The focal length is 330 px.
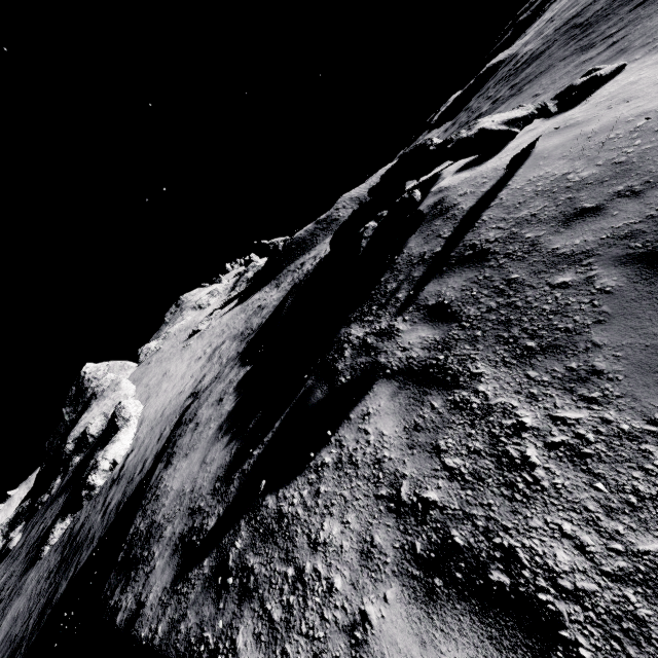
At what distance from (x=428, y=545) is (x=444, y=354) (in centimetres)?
213

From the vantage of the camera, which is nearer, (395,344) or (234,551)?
(234,551)

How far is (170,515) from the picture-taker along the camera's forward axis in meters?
6.15

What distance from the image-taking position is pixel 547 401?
288cm

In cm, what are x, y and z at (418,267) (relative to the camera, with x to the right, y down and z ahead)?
(159, -108, 582)

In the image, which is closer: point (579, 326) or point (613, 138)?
point (579, 326)

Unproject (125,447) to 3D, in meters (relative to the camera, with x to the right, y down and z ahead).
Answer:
(-13.35, 7.81, 21.62)

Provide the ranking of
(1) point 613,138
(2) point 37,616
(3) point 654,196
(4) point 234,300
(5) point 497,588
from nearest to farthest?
1. (5) point 497,588
2. (3) point 654,196
3. (1) point 613,138
4. (2) point 37,616
5. (4) point 234,300

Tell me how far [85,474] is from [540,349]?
26943 mm

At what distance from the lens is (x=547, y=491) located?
2.38m

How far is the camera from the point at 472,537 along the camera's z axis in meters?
2.44

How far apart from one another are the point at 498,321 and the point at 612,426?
1.63m

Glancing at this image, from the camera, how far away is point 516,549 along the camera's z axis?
223 cm

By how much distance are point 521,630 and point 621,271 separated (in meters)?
3.14

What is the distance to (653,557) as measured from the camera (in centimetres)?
186

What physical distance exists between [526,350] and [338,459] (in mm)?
2331

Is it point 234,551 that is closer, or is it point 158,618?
point 234,551

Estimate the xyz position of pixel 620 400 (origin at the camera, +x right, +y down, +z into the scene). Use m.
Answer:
(2.26, 0.55, 2.55)

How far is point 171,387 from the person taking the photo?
27.0m

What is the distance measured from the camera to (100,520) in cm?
1580

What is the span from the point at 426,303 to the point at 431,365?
4.31ft

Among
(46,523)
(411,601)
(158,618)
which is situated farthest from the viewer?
(46,523)

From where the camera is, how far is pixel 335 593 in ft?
8.82
